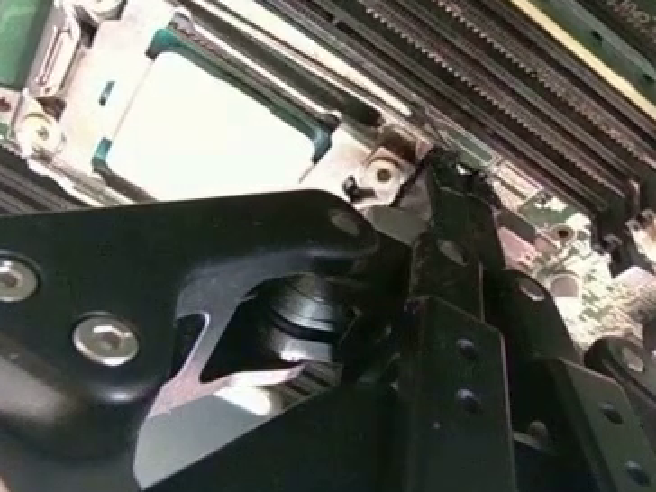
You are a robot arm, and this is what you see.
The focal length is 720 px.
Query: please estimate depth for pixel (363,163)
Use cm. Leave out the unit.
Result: 15.9
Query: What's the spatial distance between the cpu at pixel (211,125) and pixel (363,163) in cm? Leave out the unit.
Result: 3.4
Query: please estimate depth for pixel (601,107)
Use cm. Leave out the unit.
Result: 13.6
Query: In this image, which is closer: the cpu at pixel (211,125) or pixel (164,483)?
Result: pixel (164,483)
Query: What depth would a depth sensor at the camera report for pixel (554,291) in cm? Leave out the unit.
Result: 17.1
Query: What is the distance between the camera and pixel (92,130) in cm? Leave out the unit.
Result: 17.1
